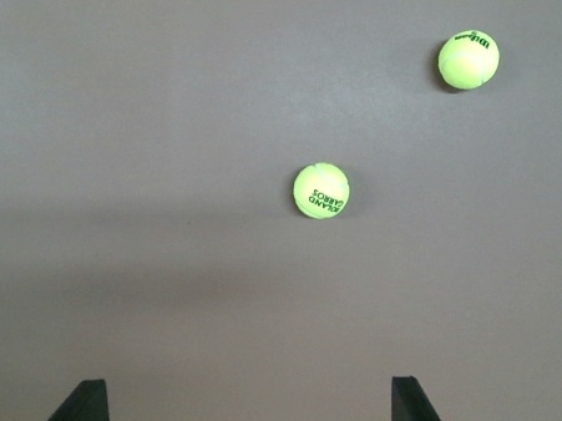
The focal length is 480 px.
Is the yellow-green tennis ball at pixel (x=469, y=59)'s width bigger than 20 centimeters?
no
